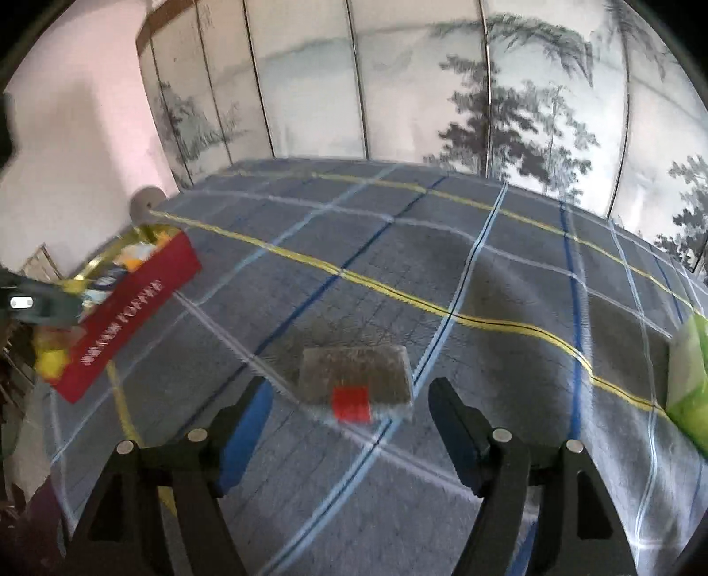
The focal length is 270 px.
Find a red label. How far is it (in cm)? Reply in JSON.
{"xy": [350, 402], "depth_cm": 12.4}
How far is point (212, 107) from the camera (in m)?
1.154
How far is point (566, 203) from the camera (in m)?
0.325
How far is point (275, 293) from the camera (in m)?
0.228
